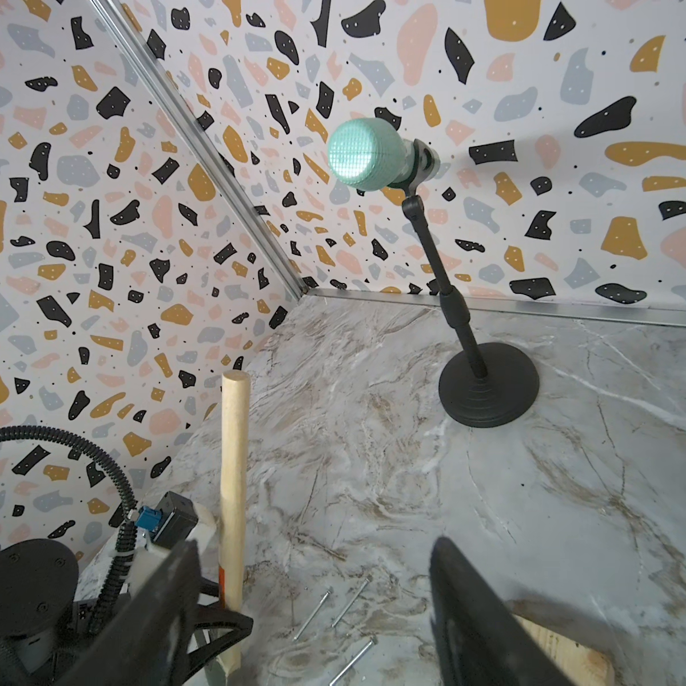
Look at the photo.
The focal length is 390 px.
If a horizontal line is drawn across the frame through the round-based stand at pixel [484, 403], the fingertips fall below it.
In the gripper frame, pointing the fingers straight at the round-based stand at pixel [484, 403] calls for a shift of 19.6 cm to the right and 17.5 cm down.
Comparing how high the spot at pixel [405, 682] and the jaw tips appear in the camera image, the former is lower.
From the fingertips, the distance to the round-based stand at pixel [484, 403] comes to 40.7 cm.
